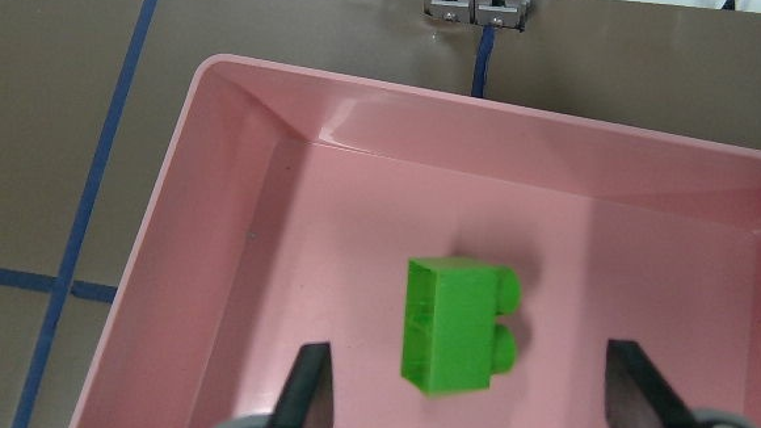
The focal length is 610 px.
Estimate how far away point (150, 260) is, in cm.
29.5
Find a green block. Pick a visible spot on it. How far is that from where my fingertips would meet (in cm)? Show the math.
Where the fingertips would meet: pixel (468, 372), depth ≈ 16.0 cm
Green block: pixel (455, 345), depth ≈ 30.3 cm
Forward = object depth - fingertip depth = 30.3 - 16.0 = 14.3 cm
Right of the fingertips ≈ 0.3 cm
Down from the fingertips ≈ 4.1 cm
Total distance = √(forward² + right² + down²) = √(14.3² + 0.3² + 4.1²) = 14.9 cm
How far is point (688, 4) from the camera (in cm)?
49.1
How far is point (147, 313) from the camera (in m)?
0.301
